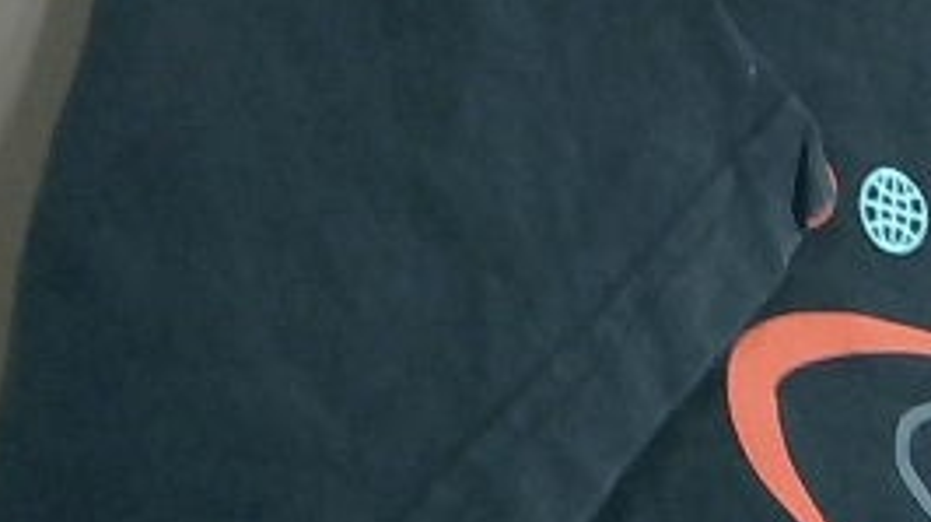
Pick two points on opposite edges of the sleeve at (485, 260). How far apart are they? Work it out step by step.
True size ≈ 12.2 cm
Edge pixels: (61, 130), (730, 336)
Apparent size = √((730 - 61)² + (336 - 130)²) = 700 px
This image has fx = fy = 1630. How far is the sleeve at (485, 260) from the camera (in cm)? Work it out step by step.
Distance = focal length · true size / apparent size = 1630 · 12.2 / 700 = 28.4 cm
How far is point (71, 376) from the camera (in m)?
0.23
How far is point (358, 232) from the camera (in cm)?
26.7
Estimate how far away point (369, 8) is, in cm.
27.8
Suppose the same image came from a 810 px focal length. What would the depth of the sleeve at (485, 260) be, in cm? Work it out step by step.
Distance = focal length · true size / apparent size = 810 · 12.2 / 700 = 14.1 cm
